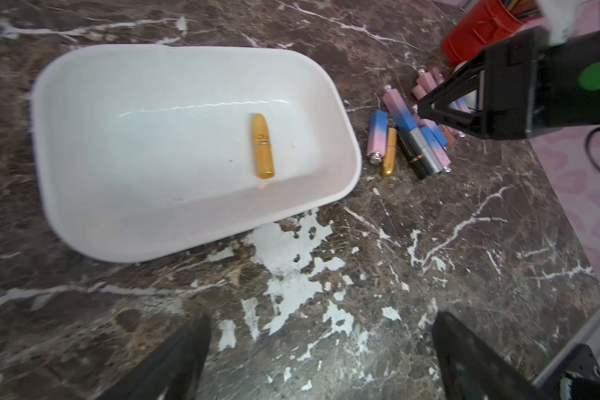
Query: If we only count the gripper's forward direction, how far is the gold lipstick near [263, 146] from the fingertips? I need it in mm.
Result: 189 mm
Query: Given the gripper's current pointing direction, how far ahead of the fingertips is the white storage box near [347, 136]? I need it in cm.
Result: 19.2 cm
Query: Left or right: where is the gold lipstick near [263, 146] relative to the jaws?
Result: left
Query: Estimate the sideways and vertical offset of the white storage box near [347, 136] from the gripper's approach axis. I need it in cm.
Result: right by 2.7 cm; up by 2.2 cm
